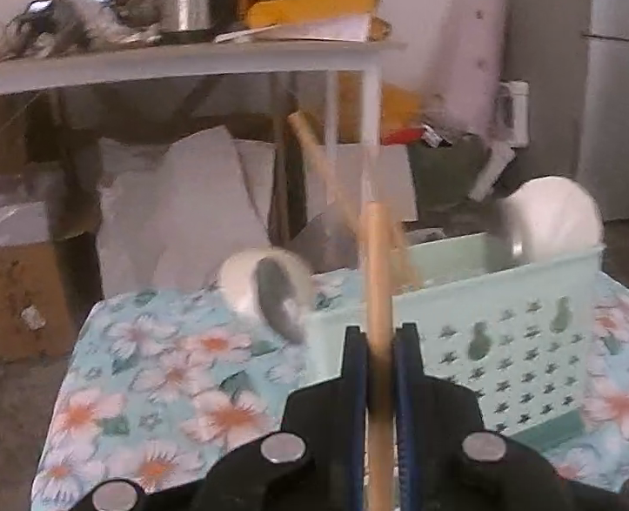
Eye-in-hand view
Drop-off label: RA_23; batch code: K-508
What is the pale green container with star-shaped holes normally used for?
Holding or storing items

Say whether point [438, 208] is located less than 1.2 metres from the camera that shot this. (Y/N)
N

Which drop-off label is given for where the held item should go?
The drop-off label is RA_23.

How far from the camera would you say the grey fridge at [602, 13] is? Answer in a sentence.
The z-distance from the camera to the grey fridge at [602, 13] is 1.53 metres.

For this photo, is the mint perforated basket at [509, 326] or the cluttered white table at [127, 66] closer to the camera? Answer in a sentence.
Out of the mint perforated basket at [509, 326] and the cluttered white table at [127, 66], closest to the camera is the mint perforated basket.

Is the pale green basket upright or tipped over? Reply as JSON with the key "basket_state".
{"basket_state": "upright"}

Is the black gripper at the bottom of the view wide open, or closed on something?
Closed on a wooden stick

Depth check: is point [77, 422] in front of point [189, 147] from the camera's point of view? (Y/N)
Y

